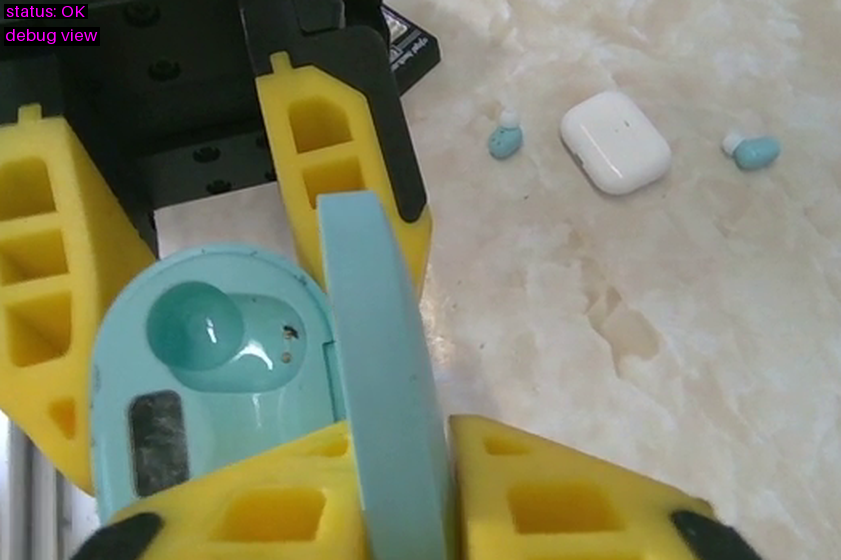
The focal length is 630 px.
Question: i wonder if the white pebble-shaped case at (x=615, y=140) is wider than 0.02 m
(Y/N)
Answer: Y

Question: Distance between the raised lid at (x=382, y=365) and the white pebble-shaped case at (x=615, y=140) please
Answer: My estimate is 0.301 m.

